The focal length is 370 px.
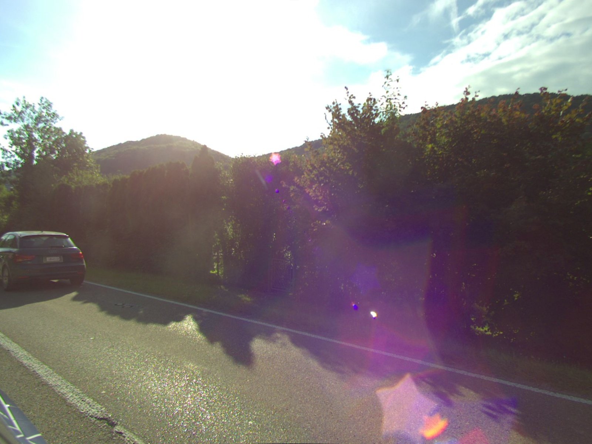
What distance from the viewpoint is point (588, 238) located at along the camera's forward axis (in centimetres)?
622

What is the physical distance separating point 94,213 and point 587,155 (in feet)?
67.0

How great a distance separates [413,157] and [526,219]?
6.73ft

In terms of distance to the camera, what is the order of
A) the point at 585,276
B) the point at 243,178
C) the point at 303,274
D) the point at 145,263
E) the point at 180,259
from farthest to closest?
1. the point at 145,263
2. the point at 180,259
3. the point at 303,274
4. the point at 243,178
5. the point at 585,276

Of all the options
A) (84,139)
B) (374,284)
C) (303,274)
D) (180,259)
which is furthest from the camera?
(84,139)

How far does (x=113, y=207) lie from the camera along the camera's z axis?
58.2 ft

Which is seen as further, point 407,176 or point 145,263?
point 145,263

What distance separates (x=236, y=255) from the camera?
498 inches

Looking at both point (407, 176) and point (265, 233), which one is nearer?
point (407, 176)

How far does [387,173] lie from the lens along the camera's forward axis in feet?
22.5

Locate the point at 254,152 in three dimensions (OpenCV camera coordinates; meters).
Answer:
(-1.34, -2.15, 11.82)

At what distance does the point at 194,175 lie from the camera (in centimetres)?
1332

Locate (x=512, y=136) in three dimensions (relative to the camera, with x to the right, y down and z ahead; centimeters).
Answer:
(365, -140, 621)

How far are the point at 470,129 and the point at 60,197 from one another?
75.6 feet

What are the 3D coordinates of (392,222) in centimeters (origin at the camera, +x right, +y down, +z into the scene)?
(194, 0, 744)

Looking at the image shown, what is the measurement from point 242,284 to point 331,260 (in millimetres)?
4219

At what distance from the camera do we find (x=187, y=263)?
46.2 feet

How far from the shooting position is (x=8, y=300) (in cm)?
771

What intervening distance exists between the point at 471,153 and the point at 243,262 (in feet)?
25.4

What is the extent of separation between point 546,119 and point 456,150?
1.71 meters

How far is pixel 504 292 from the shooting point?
25.5 feet

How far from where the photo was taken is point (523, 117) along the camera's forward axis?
6.02 m

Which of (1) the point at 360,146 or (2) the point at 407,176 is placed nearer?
(2) the point at 407,176
